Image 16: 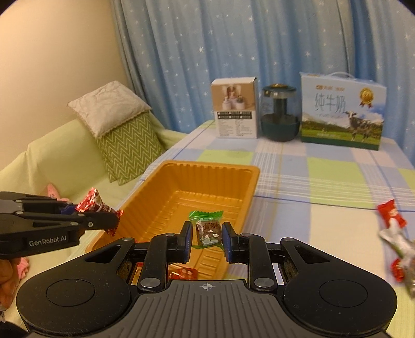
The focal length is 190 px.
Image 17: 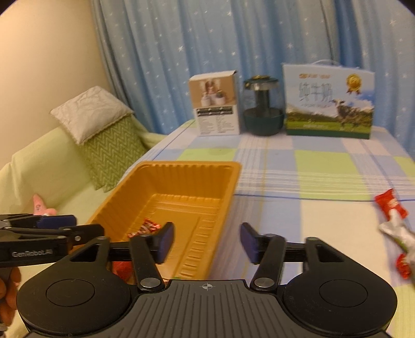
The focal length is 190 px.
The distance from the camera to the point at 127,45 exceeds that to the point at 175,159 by 522 mm.
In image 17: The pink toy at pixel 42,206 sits 875 mm from the camera.
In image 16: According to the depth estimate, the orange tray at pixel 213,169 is 385 mm from the camera.
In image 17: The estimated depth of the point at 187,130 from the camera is 675 mm.
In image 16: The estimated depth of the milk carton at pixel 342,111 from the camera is 427 mm.
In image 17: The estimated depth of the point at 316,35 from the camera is 431 mm.
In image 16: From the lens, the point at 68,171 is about 1027 mm away.
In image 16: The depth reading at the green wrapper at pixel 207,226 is 140 mm.
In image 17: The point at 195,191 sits 367 mm from the camera.
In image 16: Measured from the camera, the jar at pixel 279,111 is 533 mm away.
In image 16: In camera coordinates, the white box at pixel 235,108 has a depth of 563 mm.
